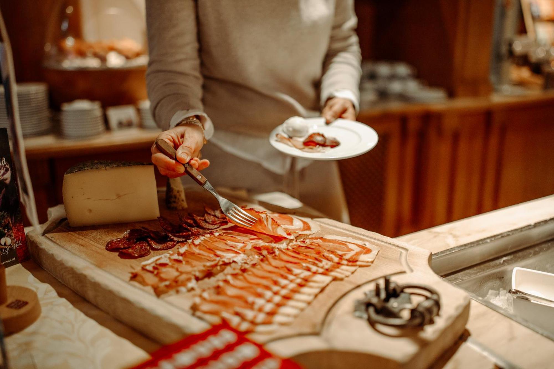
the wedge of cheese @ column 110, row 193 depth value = 3.9 feet
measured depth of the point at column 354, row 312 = 3.1 feet
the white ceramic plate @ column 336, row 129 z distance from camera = 4.6 feet
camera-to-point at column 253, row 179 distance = 5.0 feet
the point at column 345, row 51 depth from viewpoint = 5.2 feet
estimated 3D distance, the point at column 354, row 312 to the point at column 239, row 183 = 2.1 feet
